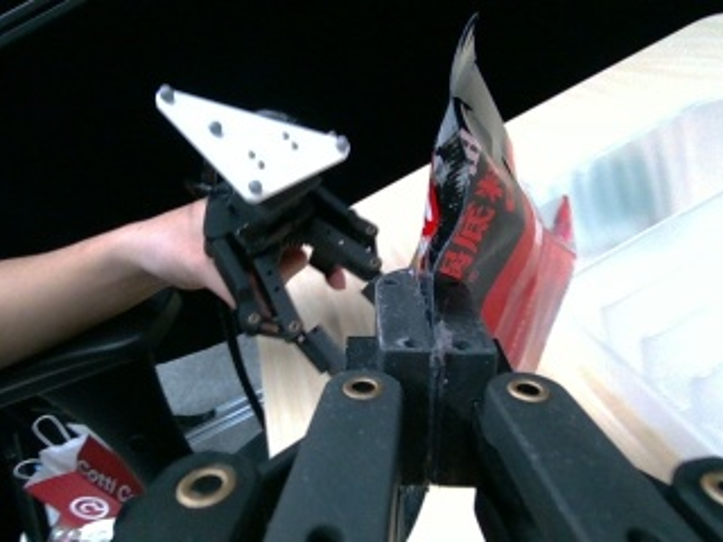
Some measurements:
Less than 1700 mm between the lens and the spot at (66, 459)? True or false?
True
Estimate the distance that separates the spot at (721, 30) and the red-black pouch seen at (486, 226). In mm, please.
586 mm
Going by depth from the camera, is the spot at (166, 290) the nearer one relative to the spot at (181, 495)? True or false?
False
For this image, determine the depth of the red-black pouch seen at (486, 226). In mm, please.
106 mm
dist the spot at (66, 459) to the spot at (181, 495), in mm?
1241 mm
